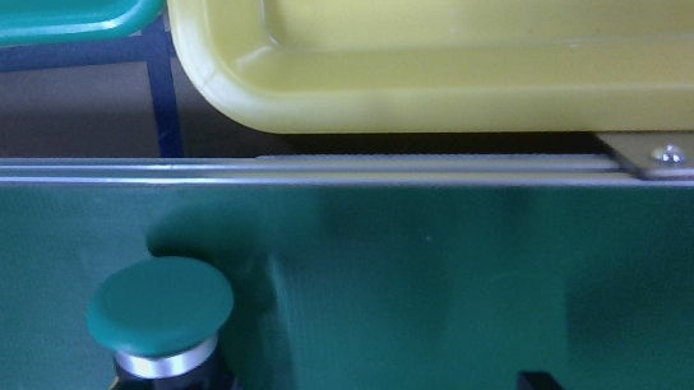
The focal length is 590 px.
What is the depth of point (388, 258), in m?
0.158
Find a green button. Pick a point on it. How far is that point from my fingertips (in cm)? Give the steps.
Where the fingertips would meet: at (332, 389), depth: about 16.0 cm
Green button: at (160, 306), depth: about 16.3 cm
Forward = object depth - fingertip depth = 16.3 - 16.0 = 0.3 cm
Right of the fingertips: about -4.7 cm
Down from the fingertips: about -2.2 cm
Straight-line distance = sqrt(forward^2 + right^2 + down^2) = sqrt(0.3^2 + (-4.7)^2 + (-2.2)^2) = 5.2 cm
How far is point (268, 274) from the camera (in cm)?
16.8
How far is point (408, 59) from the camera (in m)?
0.201
